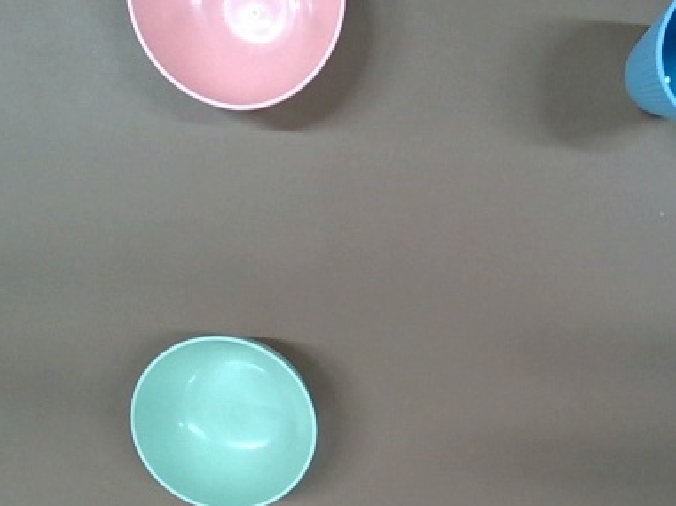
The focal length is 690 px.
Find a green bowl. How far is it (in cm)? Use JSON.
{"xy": [224, 423], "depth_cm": 54.5}
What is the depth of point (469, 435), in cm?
54.3
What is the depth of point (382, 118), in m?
0.483
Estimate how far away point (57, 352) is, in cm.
53.8
